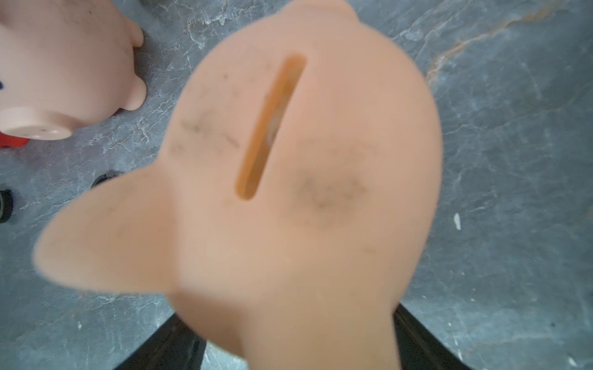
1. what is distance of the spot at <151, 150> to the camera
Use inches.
7.0 inches
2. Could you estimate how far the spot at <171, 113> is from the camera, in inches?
6.9 inches
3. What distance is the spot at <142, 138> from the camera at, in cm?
18.0 centimetres
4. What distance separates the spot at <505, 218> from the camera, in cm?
11.8 centimetres
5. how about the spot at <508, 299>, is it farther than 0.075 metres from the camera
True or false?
true
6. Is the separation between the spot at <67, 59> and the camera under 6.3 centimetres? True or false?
false
